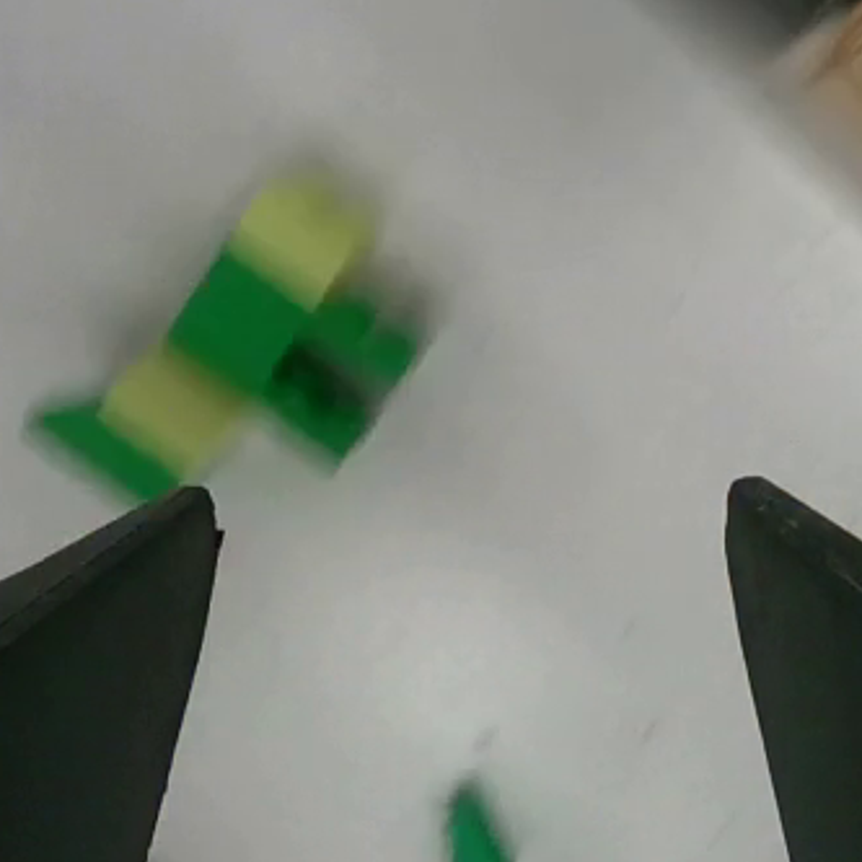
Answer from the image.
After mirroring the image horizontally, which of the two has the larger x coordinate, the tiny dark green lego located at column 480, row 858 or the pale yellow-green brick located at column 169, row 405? The pale yellow-green brick
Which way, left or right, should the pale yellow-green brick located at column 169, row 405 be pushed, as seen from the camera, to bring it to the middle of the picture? Right
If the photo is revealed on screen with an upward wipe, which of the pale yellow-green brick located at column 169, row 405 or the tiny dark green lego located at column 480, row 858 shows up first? The tiny dark green lego
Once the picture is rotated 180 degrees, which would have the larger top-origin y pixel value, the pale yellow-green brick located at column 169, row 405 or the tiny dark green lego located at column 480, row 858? The pale yellow-green brick
